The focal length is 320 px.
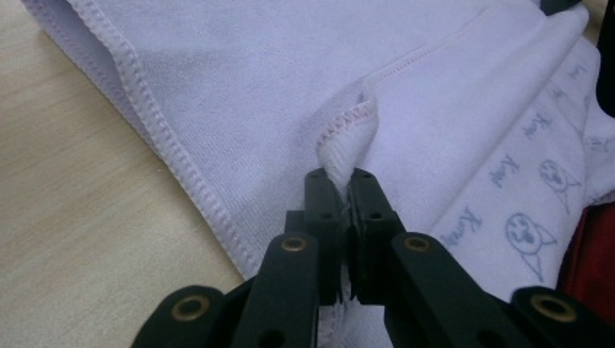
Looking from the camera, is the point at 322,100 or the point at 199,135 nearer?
the point at 199,135

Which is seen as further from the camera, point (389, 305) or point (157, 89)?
point (157, 89)

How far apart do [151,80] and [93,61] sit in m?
0.045

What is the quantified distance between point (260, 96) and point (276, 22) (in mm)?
54

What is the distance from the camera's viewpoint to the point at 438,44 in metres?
0.208

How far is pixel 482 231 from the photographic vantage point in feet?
0.532

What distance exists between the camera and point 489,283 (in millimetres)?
148

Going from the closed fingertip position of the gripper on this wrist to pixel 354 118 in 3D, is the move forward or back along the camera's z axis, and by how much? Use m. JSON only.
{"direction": "forward", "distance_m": 0.025}

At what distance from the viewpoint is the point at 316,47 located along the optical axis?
172 millimetres

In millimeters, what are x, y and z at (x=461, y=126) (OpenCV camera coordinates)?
(87, -27, 177)

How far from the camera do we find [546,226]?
7.10 inches

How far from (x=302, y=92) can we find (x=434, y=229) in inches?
3.63

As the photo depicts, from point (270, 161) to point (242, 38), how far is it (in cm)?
7.4

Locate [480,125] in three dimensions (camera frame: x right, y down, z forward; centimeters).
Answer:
(10.0, -2.8, 18.1)

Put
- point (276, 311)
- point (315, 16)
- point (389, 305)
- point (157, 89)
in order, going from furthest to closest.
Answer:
1. point (315, 16)
2. point (157, 89)
3. point (389, 305)
4. point (276, 311)

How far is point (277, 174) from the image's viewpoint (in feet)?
0.401

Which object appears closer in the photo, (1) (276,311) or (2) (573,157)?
(1) (276,311)

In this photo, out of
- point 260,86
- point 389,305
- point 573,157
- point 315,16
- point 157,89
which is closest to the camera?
point 389,305

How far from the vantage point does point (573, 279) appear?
0.216 m

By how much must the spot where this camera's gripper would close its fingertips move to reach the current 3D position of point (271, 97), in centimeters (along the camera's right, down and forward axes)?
(-2.6, -3.7, 3.4)

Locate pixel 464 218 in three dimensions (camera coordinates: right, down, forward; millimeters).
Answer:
(81, 23, 161)

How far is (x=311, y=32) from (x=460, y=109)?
0.097 metres

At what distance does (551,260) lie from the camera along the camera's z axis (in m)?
0.168

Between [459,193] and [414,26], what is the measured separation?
118 mm

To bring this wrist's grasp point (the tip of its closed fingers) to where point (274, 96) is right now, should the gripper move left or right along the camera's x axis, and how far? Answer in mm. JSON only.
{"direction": "left", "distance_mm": 25}

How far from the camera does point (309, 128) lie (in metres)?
0.143

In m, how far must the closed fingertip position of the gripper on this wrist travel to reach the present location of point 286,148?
0.030
